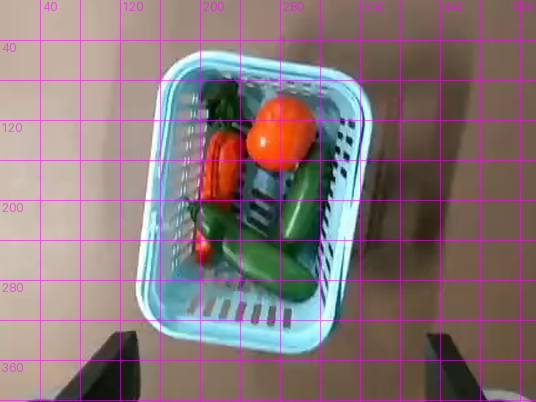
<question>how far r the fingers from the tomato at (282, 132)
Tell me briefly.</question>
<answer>378 mm from the fingertips.</answer>
